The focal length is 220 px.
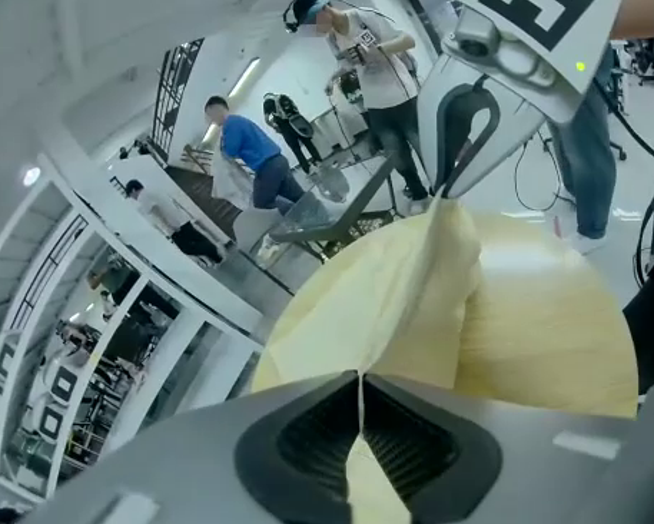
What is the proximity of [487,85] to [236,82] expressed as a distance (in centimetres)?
529.3

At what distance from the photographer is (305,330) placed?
15.97 inches

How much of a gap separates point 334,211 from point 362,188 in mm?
166

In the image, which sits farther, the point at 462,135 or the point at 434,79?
the point at 462,135

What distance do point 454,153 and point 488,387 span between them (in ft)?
0.787

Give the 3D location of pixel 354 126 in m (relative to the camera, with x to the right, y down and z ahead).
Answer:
(0.446, -2.503, 3.586)

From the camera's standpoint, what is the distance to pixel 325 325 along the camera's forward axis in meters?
0.379

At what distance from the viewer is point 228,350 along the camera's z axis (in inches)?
68.59

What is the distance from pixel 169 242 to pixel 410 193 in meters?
2.038

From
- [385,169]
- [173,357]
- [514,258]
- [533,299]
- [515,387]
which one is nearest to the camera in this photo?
[515,387]

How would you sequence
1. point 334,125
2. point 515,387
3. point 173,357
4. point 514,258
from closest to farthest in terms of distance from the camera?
point 515,387 < point 514,258 < point 173,357 < point 334,125

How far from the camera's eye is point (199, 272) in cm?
175.0

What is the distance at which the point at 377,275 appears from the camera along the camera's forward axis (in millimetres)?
385

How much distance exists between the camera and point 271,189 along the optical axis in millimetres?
1907

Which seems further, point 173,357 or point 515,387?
point 173,357

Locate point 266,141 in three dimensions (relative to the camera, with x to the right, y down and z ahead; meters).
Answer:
(-0.571, -1.106, 1.834)

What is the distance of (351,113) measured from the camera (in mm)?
3418

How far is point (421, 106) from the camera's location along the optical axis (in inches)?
5.88

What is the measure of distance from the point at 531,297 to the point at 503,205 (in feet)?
4.776

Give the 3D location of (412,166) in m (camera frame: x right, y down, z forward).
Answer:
(0.662, -0.763, 1.537)

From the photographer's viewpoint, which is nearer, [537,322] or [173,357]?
[537,322]

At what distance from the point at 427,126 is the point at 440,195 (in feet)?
0.199

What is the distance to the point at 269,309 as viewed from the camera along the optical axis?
210.3 cm
